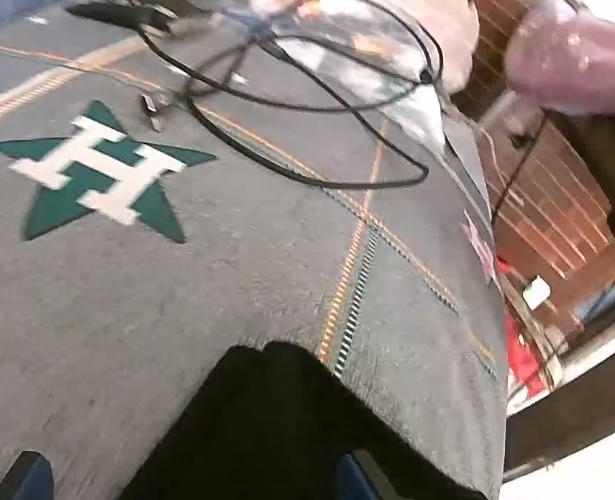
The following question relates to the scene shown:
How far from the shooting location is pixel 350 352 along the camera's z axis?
0.654ft

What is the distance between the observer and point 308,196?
0.841 ft

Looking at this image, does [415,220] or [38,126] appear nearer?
[38,126]

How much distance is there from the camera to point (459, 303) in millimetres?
301

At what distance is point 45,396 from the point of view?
0.374 feet

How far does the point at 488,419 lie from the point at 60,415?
242mm

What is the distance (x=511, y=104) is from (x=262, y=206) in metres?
0.994

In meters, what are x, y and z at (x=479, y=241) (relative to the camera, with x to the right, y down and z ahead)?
(0.172, -0.015, 0.420)

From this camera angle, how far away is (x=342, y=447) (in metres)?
0.163

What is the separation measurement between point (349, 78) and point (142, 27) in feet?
0.635

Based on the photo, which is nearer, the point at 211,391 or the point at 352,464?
the point at 352,464

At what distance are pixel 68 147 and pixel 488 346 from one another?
0.973ft

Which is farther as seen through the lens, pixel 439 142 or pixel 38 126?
pixel 439 142

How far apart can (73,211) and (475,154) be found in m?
0.538

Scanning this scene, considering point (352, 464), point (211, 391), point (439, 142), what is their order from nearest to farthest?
point (352, 464) < point (211, 391) < point (439, 142)

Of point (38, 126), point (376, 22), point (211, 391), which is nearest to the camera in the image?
point (211, 391)

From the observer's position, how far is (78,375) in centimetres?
12.5

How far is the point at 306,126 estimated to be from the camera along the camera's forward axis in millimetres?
315

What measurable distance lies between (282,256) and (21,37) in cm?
27.0

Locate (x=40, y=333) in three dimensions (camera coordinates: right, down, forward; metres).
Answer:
(-0.088, 0.026, 0.125)

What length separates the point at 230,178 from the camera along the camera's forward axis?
0.748 ft

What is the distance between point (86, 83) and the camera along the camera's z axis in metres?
0.232

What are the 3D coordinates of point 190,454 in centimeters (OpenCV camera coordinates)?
(-3.6, 6.6, 12.8)
